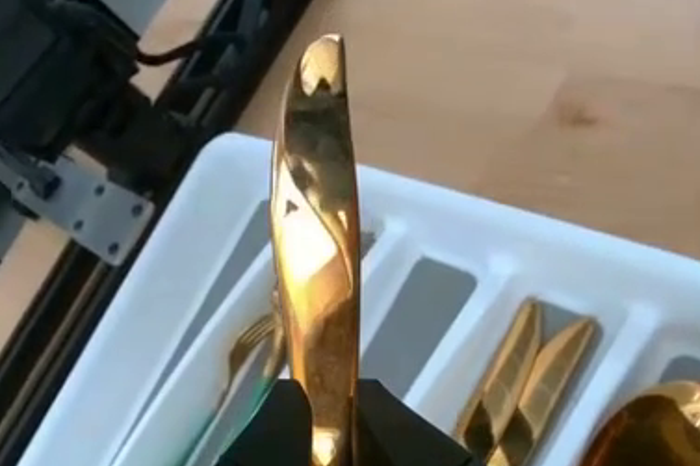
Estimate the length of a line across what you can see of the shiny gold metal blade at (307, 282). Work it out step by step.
Real size ≈ 1.6 cm
Opposite edges: (278, 284), (358, 279)
Size in the image = √((358 − 278)² + (284 − 279)²) = 80 px
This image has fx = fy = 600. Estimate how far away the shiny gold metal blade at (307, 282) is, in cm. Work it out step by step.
Depth = focal length × real size ÷ size in the image = 600 × 1.6 ÷ 80 = 12.0 cm
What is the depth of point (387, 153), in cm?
34.1
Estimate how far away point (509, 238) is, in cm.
24.8
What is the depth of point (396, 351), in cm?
29.1
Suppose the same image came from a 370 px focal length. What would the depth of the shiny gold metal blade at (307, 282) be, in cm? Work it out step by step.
Depth = focal length × real size ÷ size in the image = 370 × 1.6 ÷ 80 = 7.4 cm
